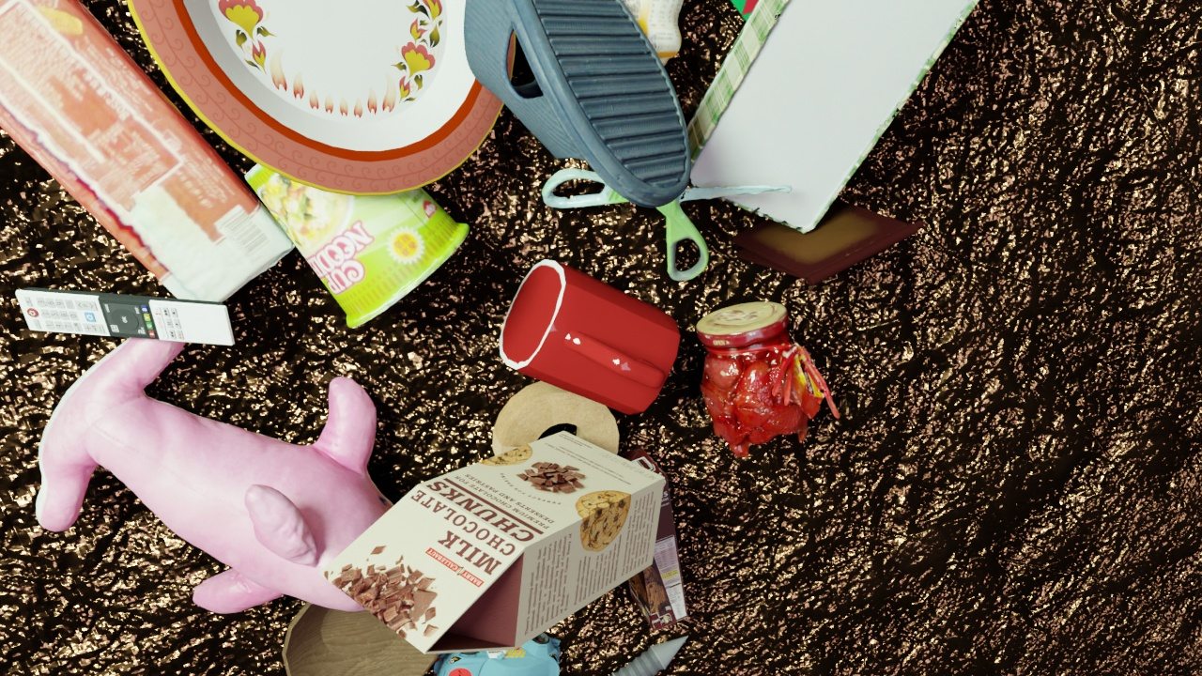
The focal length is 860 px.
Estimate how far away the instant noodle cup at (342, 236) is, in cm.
52.6
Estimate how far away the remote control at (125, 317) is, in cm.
51.6
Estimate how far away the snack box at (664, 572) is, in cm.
70.8
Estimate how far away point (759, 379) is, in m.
0.616
